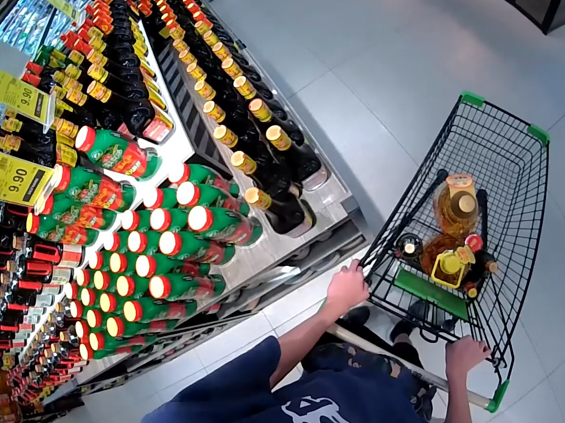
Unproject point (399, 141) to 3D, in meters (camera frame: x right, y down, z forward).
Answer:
(0.666, -0.413, 1.591)

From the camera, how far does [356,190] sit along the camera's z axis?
1736 mm

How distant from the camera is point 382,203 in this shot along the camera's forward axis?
1.61 metres

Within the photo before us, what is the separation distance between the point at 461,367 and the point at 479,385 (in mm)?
225

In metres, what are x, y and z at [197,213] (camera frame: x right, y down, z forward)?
(-0.182, 0.003, 0.620)

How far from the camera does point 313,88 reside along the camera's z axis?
1854 millimetres

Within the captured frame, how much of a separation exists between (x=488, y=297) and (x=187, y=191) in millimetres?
993

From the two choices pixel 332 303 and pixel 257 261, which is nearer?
pixel 332 303

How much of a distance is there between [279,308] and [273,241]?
94.5cm

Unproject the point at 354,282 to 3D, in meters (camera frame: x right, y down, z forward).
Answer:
(0.161, 0.160, 0.639)

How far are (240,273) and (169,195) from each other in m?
0.30

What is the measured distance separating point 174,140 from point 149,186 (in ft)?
0.44

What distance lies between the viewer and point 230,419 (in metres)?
0.19

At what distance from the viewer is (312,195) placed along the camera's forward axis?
786 millimetres

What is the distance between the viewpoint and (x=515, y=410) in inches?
42.35

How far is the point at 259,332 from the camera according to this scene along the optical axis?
1556mm

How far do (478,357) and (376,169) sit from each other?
126.7 cm

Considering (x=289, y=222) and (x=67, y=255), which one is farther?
(x=67, y=255)

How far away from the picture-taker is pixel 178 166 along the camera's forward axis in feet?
2.24

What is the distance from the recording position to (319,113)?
1.81 meters
